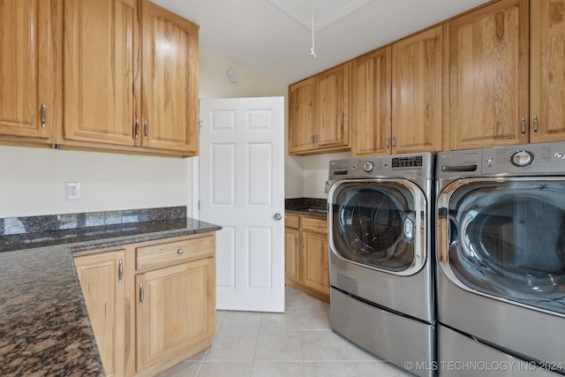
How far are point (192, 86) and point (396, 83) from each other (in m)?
1.69

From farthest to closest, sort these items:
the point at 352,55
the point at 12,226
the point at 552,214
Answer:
the point at 352,55
the point at 12,226
the point at 552,214

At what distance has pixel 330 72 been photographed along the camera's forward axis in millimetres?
2635

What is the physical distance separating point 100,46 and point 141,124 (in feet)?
1.57

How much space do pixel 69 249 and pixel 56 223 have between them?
2.00 feet

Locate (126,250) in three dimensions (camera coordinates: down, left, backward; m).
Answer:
(0.34, 0.86, -1.36)

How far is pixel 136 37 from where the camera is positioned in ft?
5.22

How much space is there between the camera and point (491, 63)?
165 centimetres

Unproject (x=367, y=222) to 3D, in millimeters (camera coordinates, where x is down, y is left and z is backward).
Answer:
(243, -616, -1772)

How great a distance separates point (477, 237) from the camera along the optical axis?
4.34ft

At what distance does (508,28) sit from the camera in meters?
1.59

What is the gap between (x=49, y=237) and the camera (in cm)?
133

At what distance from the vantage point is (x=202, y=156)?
225 cm

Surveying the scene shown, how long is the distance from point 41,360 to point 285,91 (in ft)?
10.3

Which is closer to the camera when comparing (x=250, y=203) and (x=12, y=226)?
(x=12, y=226)

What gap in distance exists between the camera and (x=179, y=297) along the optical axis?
1585 millimetres

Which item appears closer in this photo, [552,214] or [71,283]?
[71,283]

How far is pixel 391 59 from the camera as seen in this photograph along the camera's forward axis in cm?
215

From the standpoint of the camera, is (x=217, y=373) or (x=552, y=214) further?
(x=217, y=373)

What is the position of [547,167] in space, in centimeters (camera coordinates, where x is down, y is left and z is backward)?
(-10, -119, -110)

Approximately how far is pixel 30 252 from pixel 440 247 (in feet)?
6.67

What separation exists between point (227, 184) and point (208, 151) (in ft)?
1.13

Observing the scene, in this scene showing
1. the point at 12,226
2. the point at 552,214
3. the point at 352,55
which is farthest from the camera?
the point at 352,55
